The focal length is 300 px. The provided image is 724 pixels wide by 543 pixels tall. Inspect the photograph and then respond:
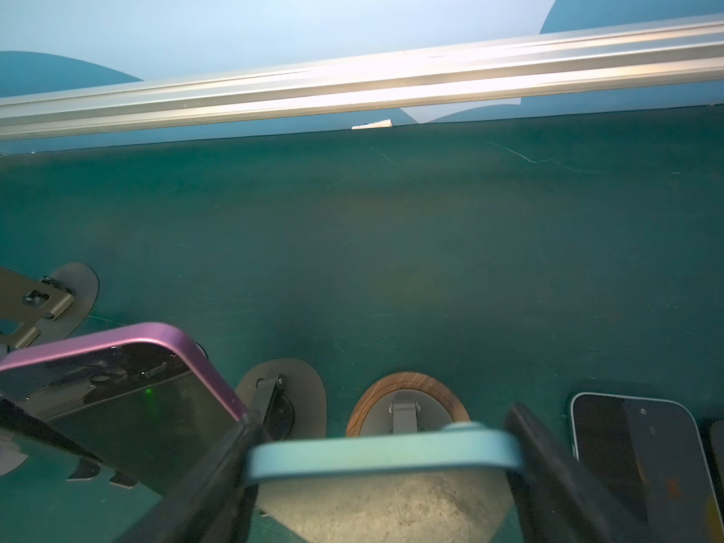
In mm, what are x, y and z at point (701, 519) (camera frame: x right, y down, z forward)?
(195, 133, 174)

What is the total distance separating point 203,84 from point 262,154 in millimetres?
88

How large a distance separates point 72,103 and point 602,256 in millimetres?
526

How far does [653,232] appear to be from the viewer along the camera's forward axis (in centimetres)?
23.7

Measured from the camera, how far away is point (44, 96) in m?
0.332

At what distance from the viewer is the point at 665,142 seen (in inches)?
10.25

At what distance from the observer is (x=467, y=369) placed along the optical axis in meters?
0.234

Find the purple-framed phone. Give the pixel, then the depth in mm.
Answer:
(130, 390), 124 mm

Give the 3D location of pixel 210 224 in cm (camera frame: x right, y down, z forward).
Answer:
(-16.4, -4.9, 34.1)

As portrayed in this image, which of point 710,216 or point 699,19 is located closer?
point 699,19

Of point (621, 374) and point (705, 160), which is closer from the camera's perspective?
point (621, 374)

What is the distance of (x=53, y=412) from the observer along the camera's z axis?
13.0cm

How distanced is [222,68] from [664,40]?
1.264ft

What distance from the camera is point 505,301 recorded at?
0.245m

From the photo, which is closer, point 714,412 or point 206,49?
point 714,412

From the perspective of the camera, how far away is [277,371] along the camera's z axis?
0.870 feet

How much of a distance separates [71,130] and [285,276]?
0.286 m

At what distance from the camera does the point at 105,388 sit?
0.123 meters
